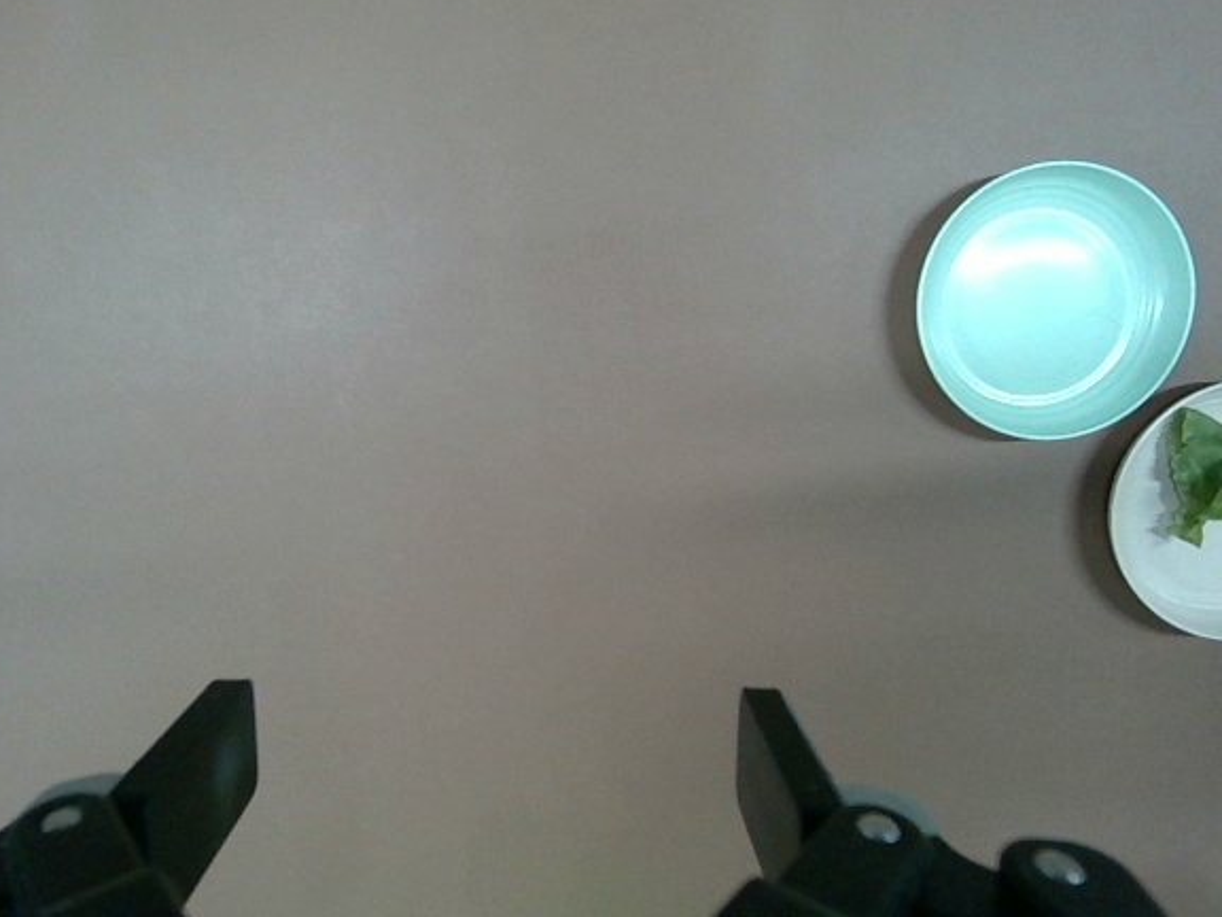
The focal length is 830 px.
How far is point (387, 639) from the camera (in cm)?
64.9
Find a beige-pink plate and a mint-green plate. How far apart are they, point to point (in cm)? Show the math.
Beige-pink plate: pixel (1150, 557), depth ≈ 61.3 cm
Mint-green plate: pixel (1057, 300), depth ≈ 60.1 cm
Gap in the image plane ≈ 20.7 cm
Depth gap = 61.3 - 60.1 = 1.2 cm
Distance = √(gap in the image plane² + depth gap²) = √(20.7² + 1.2²) = 20.7 cm
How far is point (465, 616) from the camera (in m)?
0.645
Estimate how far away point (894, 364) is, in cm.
61.7
